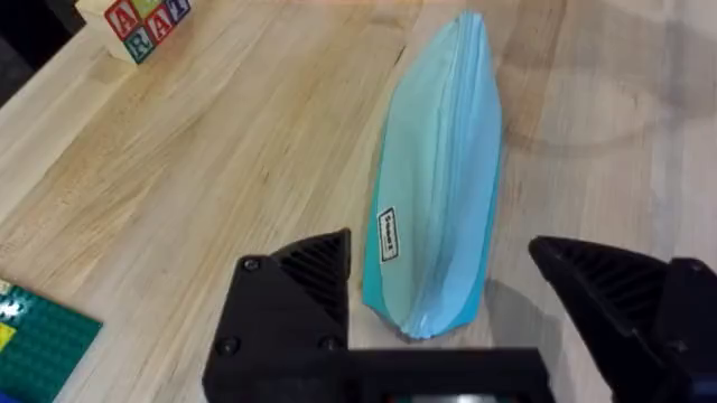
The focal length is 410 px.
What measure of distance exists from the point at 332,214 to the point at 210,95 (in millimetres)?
166

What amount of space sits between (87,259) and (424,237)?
24.7 cm

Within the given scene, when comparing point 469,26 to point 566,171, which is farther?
point 566,171

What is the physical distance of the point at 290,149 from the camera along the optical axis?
338 millimetres

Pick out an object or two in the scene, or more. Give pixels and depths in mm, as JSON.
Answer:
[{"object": "small white label", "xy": [389, 234], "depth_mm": 249}]

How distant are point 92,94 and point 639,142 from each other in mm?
477

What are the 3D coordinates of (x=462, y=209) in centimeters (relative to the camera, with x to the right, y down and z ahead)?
(5.6, 0.2, 21.3)

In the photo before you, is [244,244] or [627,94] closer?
[244,244]

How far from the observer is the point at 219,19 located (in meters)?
0.416

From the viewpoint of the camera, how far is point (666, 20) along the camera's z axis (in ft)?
1.312

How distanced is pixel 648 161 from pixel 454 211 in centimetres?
22.3

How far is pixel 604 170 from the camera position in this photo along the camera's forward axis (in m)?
0.322

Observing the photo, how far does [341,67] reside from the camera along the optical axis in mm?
380

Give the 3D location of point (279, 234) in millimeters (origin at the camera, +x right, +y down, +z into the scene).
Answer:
(-56, 22, 303)

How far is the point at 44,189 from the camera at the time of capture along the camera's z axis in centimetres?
32.6

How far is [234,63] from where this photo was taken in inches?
15.24

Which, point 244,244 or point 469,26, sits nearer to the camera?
point 469,26

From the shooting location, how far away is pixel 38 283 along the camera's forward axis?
290mm
